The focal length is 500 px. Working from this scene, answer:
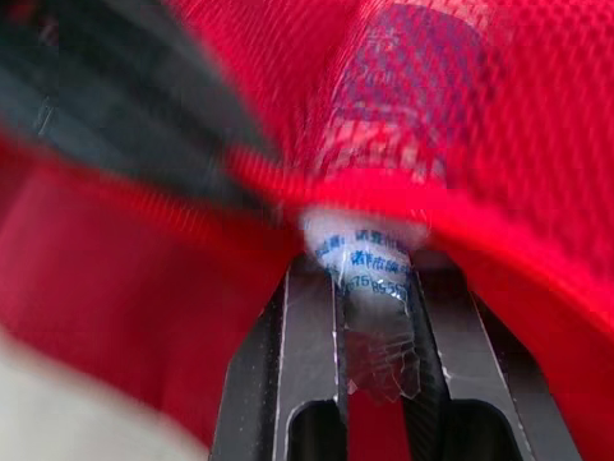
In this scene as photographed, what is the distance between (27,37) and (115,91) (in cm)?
1.6

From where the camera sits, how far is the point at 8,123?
78 mm

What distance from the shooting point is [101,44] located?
8.1 cm

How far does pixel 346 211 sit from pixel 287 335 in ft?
0.074

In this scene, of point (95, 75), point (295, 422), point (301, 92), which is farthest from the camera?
point (301, 92)

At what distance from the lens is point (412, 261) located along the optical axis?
78 mm

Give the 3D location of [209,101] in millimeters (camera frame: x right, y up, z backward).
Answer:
(-16, 21, -80)

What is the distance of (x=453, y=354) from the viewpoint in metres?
0.064

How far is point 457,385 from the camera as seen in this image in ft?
0.198

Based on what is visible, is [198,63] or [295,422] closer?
[295,422]

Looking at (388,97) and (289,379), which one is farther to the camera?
(388,97)

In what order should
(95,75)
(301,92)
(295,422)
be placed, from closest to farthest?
(295,422) < (95,75) < (301,92)

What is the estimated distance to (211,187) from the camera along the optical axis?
0.257ft

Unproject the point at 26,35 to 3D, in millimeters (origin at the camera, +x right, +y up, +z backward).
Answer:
(-47, 32, -81)

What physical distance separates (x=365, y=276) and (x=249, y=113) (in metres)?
0.033

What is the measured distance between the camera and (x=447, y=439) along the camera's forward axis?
6.1 centimetres

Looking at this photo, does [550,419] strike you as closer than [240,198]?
Yes

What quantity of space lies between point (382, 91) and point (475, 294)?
3.8 cm

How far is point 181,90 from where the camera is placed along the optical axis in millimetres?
81

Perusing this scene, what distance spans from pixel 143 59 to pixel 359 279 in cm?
5.0

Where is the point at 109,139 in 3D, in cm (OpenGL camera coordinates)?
(-3.1, 1.4, -7.7)

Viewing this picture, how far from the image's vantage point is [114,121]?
7.8 centimetres
